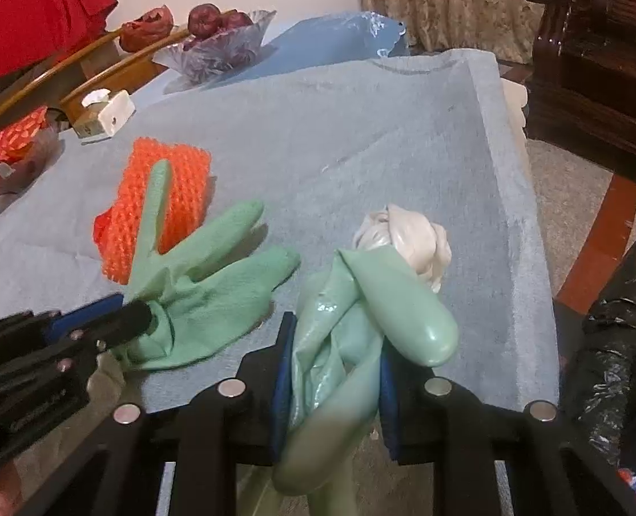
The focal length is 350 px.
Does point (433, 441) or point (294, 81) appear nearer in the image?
point (433, 441)

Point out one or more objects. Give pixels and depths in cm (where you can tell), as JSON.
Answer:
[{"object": "red-patterned packet", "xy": [16, 150]}, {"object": "glossy green rubber glove", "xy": [366, 316], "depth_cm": 11.4}]

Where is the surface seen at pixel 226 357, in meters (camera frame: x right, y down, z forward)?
(-0.049, 0.053, 0.179)

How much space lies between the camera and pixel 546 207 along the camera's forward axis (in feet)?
2.705

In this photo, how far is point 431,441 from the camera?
65 millimetres

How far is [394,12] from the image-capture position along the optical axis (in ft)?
6.200

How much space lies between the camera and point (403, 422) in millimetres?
71

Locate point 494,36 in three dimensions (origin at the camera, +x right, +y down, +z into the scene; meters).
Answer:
(1.019, -1.270, 1.538)

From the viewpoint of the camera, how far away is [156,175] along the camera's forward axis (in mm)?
192

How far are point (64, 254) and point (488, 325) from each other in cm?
38.0

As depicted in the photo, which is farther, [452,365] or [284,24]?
[284,24]

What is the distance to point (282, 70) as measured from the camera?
528 mm

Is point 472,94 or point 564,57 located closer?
point 472,94

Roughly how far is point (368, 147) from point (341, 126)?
5.1 cm

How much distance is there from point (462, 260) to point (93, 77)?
54.78 inches

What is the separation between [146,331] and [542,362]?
7.47 inches

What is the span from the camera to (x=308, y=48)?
59.5 centimetres

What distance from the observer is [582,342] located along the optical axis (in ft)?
0.368
